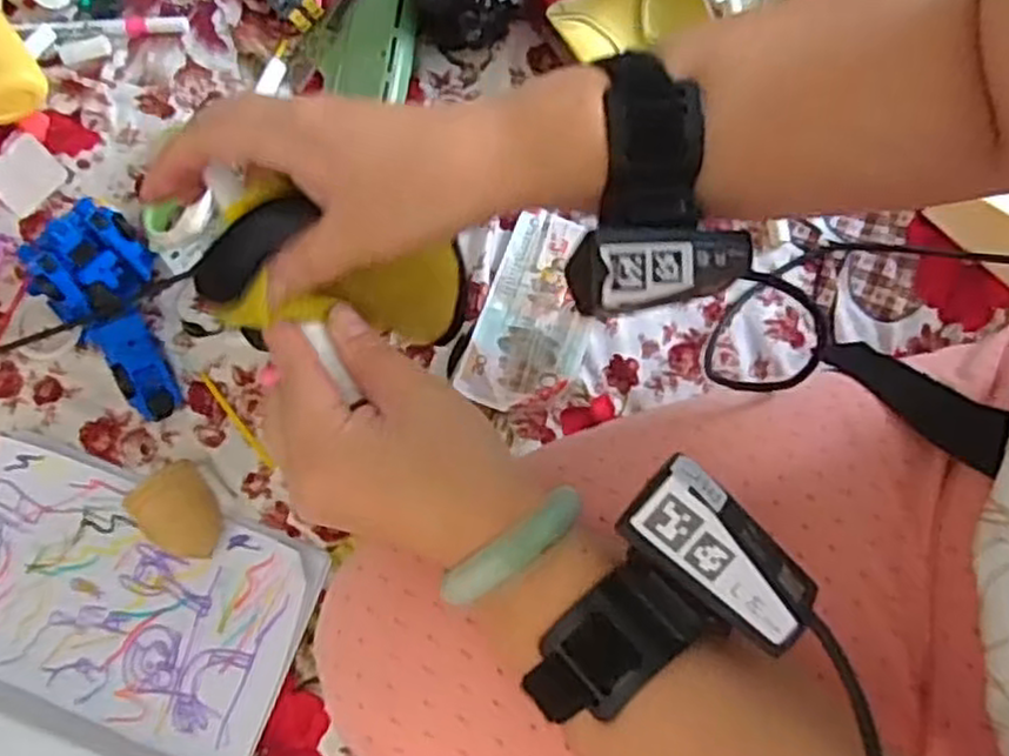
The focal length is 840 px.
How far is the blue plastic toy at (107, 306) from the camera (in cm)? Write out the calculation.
Opposite edges: (30, 239), (180, 408)
Real size ≈ 13.5 cm
Apparent size = sqrt((180 - 30)^2 + (408 - 239)^2) = 226 px
Distance from the camera = focal length * real size / apparent size = 840 * 13.5 / 226 = 50.2 cm
